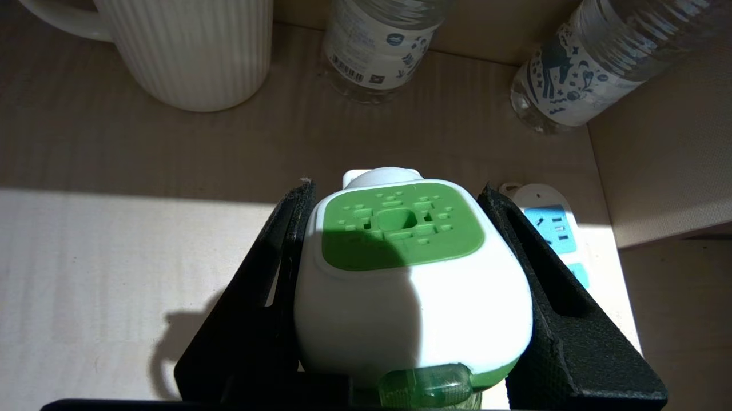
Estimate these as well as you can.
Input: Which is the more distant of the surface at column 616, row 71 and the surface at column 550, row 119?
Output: The surface at column 550, row 119 lies farther out.
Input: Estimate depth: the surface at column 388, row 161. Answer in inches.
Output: 10.4 inches from the camera.
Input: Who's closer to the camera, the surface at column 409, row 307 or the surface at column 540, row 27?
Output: The surface at column 409, row 307 is the nearer one.
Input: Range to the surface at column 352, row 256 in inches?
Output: It's 3.0 inches away.
